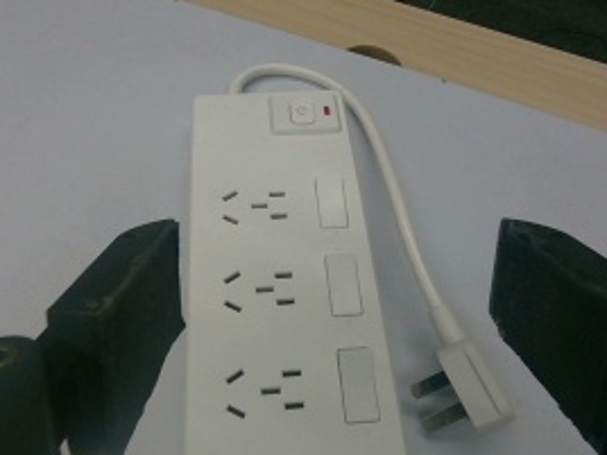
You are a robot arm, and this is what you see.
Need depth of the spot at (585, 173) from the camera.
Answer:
~29.2 cm
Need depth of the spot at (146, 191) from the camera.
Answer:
~27.3 cm
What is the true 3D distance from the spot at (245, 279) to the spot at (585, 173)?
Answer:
~21.2 cm
